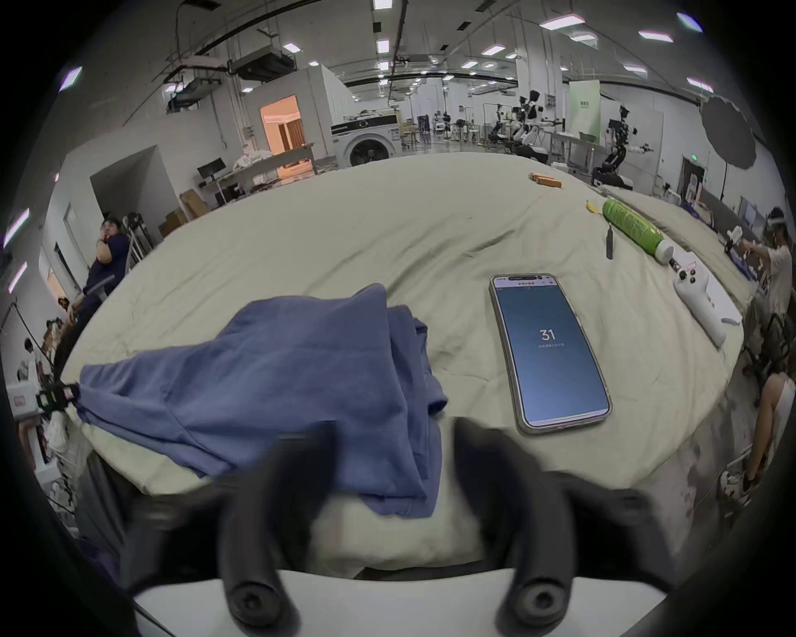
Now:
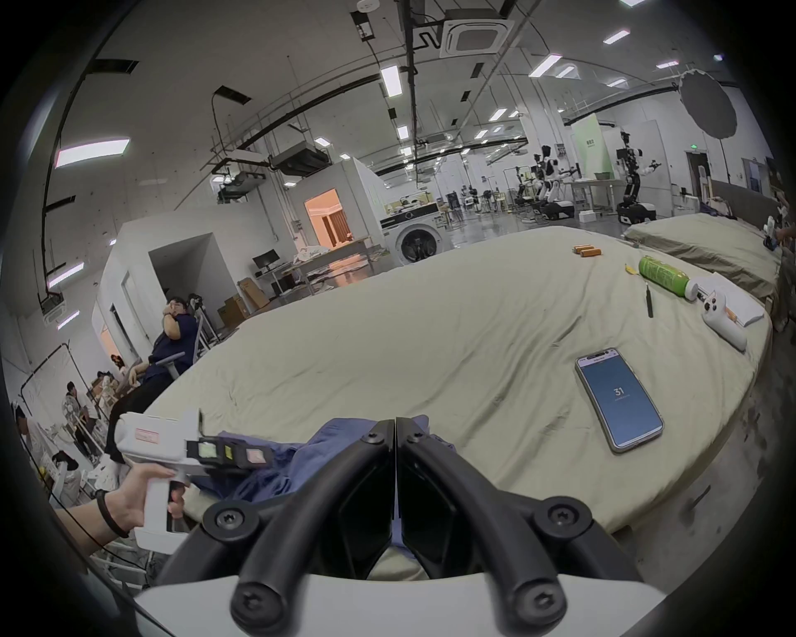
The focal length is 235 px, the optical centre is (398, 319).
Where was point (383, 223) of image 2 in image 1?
[334, 129]
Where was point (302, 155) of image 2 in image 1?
[265, 60]
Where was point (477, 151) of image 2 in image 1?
[461, 81]
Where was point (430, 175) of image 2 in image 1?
[404, 94]
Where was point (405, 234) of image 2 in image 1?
[356, 143]
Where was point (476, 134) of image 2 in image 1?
[464, 64]
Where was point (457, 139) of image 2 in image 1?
[443, 65]
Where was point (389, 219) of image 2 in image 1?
[341, 125]
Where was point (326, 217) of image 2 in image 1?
[283, 125]
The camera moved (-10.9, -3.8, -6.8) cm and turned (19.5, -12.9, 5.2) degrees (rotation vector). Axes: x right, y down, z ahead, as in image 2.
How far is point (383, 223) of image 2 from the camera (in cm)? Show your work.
In image 1: (334, 129)
Lens distortion: too large to triangulate
Estimated depth ≈ 216.2 cm
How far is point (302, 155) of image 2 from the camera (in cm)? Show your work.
In image 1: (265, 60)
Lens distortion: too large to triangulate
Estimated depth ≈ 475.9 cm
